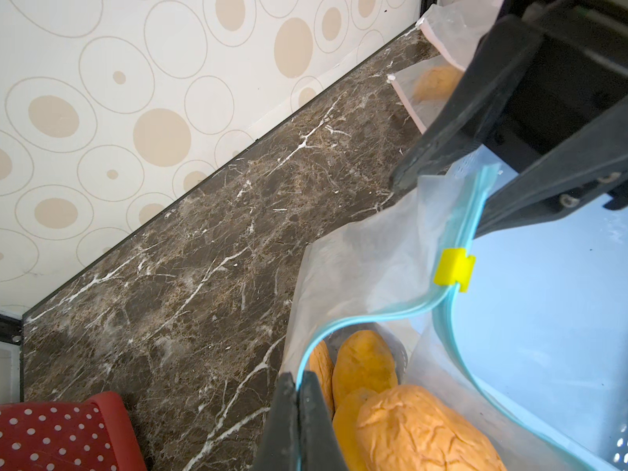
- What's the camera depth reading for the point at x=539, y=23?
[A] 0.081 meters [B] 0.123 meters
- B
- How much distance separates the camera from the point at x=358, y=84?
[A] 0.625 meters [B] 0.328 meters [C] 0.172 meters
- A
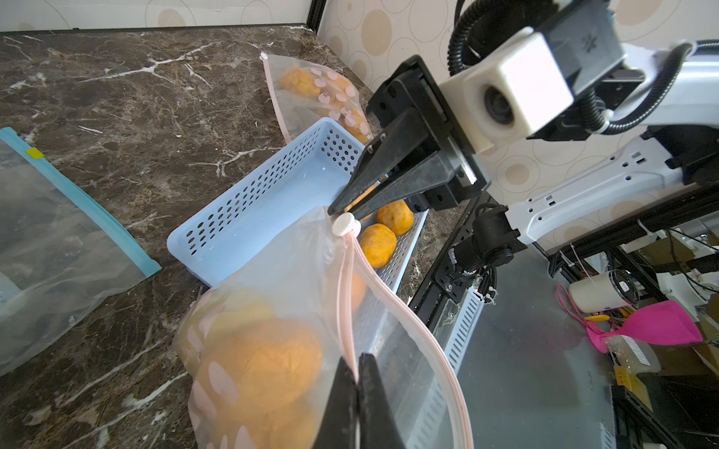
- What's the camera depth reading for the point at x=112, y=179?
[A] 0.344 meters [B] 1.517 meters [C] 0.723 meters
- A
- How much distance separates the camera from the point at x=648, y=329?
[A] 0.154 meters [B] 0.579 meters [C] 0.372 meters [D] 0.239 meters
- B
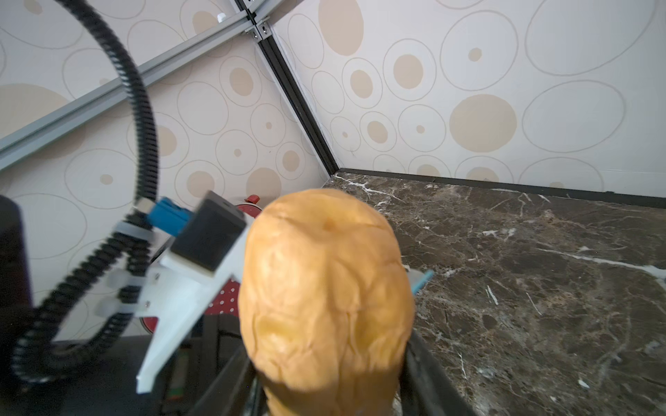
- What's the camera depth reading for the point at x=180, y=142?
[A] 1.199 meters [B] 0.499 meters [C] 1.859 meters [D] 0.774 meters
- B
- How much distance separates the camera from the point at x=378, y=280?
[A] 0.068 meters [B] 0.035 meters
- A
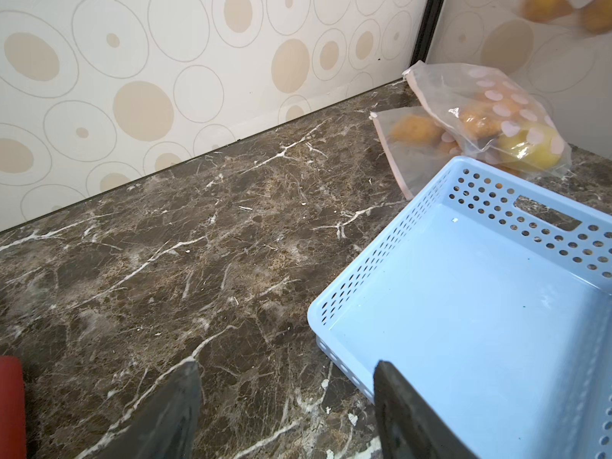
- What's the camera depth reading for the point at x=318, y=439?
[A] 0.257 meters [B] 0.091 meters [C] 0.153 meters
- A
- How much distance separates the camera from the point at x=585, y=111?
[A] 0.367 meters [B] 1.484 meters [C] 0.931 meters [D] 0.584 meters
- D
